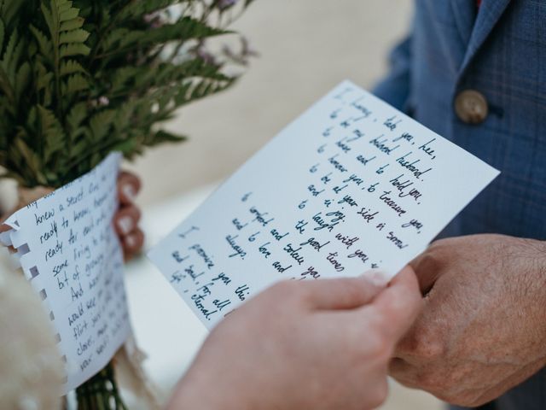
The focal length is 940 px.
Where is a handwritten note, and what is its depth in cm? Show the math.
Pixel: (321, 204)
Endpoints: (165, 273), (459, 148)
Span in the image = √((459 − 165)² + (273 − 148)²) = 319 px
Real span ≈ 17.0 cm
Depth = focal length × real span / span in the image = 940 × 17.0 / 319 = 50.1 cm
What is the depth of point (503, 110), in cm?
57.0
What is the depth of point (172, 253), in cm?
53.3
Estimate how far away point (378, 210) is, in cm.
47.7
